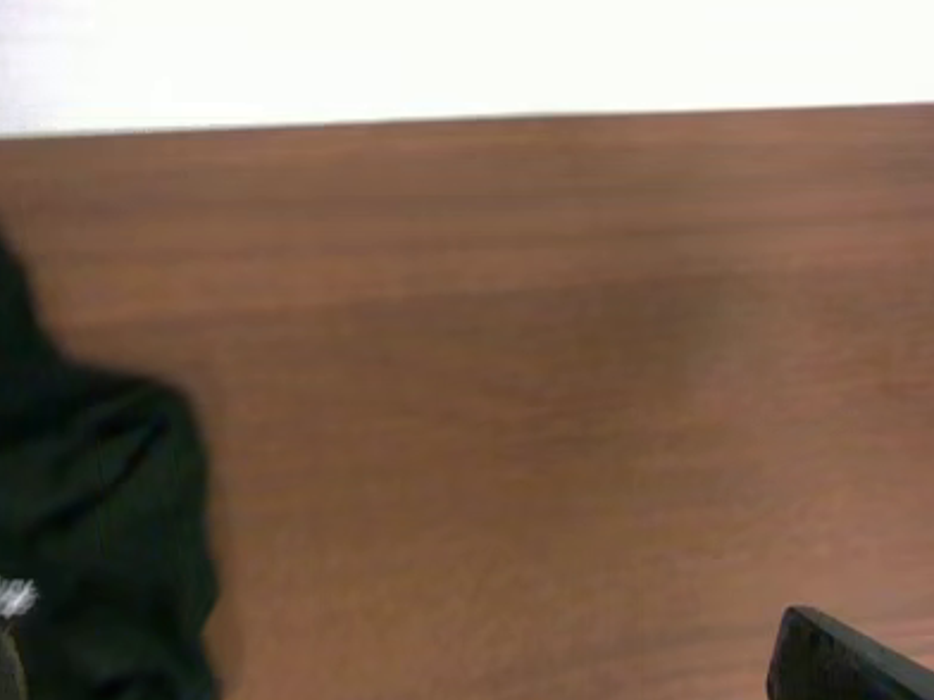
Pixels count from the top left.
The lateral shift required before the jaws line up with the cloth located at <70, 501> is 16.6 cm to the left.
In the pointing direction, the distance still to close between the jaws and the cloth located at <70, 501> is 25.0 cm.
